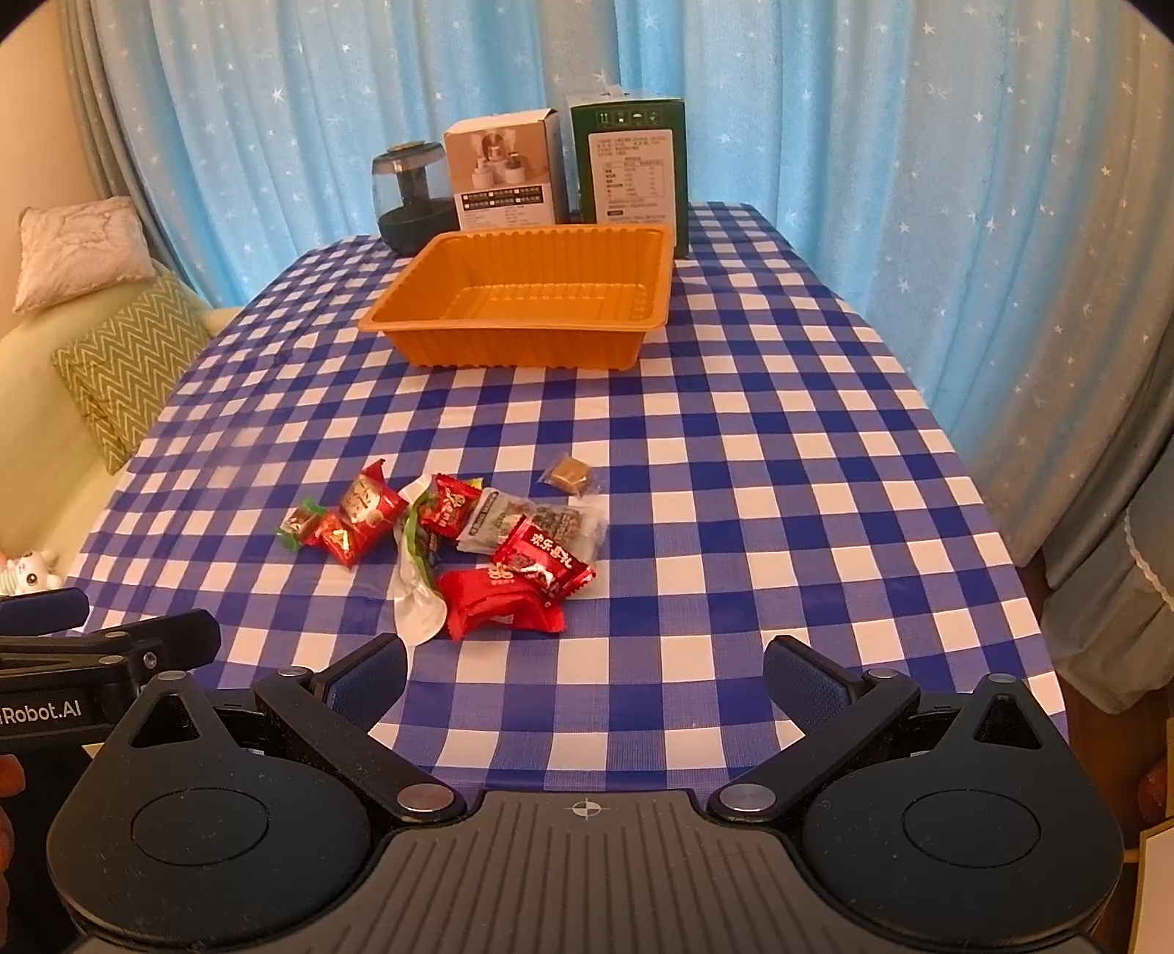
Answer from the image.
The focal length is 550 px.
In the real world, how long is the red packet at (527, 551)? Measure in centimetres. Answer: 5.0
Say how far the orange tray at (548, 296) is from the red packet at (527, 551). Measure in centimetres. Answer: 36.5
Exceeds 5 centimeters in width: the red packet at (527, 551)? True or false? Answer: False
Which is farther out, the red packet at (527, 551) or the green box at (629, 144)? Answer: green box
